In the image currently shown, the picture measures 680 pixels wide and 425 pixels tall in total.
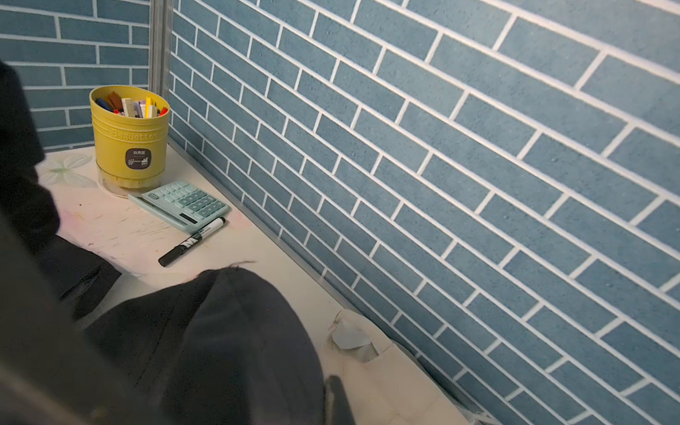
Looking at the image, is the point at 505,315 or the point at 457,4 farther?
the point at 505,315

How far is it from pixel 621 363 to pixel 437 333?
0.219 metres

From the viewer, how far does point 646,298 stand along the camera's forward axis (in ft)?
1.234

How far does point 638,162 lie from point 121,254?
0.679m

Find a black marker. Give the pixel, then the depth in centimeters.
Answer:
[193, 241], 53.3 centimeters

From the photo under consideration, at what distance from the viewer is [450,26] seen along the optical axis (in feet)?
1.297

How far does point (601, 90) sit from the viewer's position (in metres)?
0.347

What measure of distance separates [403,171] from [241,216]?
35.1 centimetres

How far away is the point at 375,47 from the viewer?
447 millimetres

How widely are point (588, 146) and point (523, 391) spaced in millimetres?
334

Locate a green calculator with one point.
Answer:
(182,203)

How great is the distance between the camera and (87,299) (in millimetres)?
357

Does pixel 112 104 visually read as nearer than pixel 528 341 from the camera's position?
No

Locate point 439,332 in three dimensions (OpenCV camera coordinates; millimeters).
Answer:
(161, 184, 527)

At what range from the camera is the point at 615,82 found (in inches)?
13.40

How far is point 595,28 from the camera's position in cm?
33.6

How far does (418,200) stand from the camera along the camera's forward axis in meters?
0.479

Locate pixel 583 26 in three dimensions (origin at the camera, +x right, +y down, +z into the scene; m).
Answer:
(0.247, -0.177, 0.340)

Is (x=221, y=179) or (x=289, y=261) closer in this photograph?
(x=289, y=261)
